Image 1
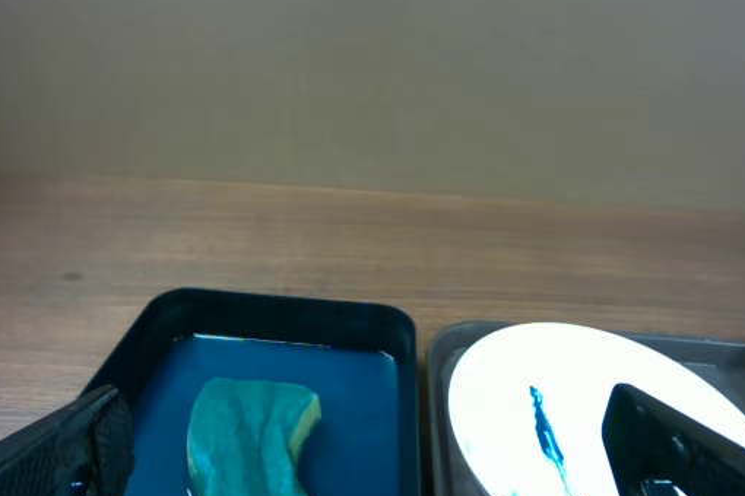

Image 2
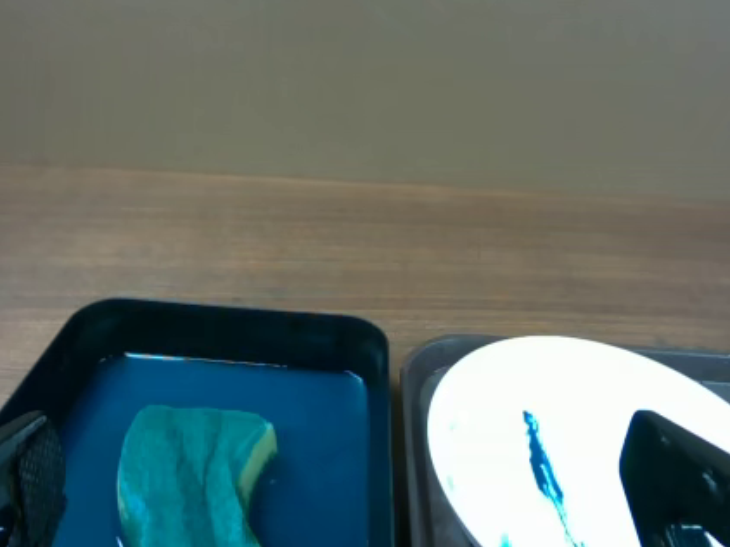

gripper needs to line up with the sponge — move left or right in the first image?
left
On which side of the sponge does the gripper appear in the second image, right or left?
right
